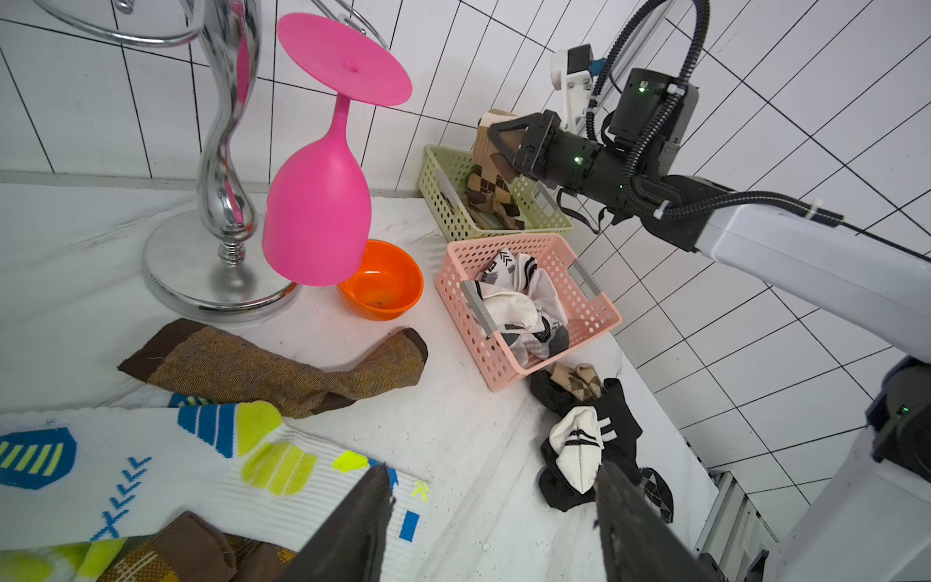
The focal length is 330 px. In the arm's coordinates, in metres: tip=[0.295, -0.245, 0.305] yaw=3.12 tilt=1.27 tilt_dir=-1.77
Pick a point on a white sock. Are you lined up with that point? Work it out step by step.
White sock: pixel (151, 454)
Spot straight below the gripper: (317, 572)
Offset right in the image ≈ -0.144 m
Offset up in the image ≈ 0.059 m
Image right, in the arm's axes = (cos(yaw), sin(yaw)) = (cos(3.12), sin(3.12)) = (-1.000, 0.022)
Image up, in the arm's axes = (-sin(yaw), cos(yaw)) = (-0.022, -1.000)
Move = offset right × image right + offset up × image up = -0.144 × (-1.000, 0.022) + 0.059 × (-0.022, -1.000) = (0.143, -0.062) m
New position = tip + move = (0.295, -0.245) + (0.143, -0.062) = (0.438, -0.307) m
Length of the move = √(0.143² + (-0.062)²) = 0.156 m
Lined up (within 0.02 m)? 0.156 ≥ 0.02, so no
